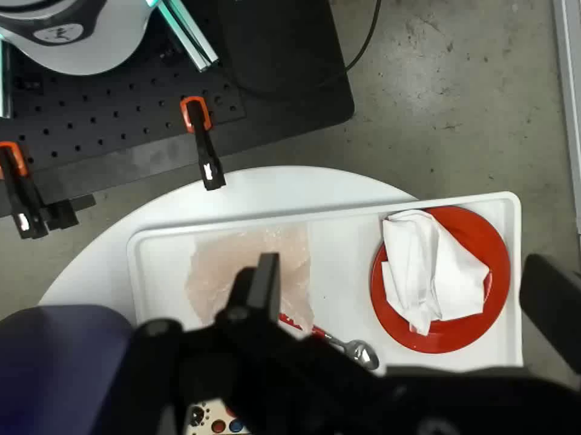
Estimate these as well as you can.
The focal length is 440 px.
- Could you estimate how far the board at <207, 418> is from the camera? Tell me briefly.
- Looks like 706 millimeters.
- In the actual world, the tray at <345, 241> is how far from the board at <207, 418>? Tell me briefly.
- Just about 355 millimeters.
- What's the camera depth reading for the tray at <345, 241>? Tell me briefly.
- Approximately 722 millimeters.
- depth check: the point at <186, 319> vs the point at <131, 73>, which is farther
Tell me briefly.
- Probably the point at <186, 319>.
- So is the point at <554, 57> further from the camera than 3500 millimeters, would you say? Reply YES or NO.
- NO
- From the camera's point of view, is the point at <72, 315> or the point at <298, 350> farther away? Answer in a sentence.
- That would be the point at <72, 315>.
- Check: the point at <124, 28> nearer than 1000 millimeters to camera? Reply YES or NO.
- YES
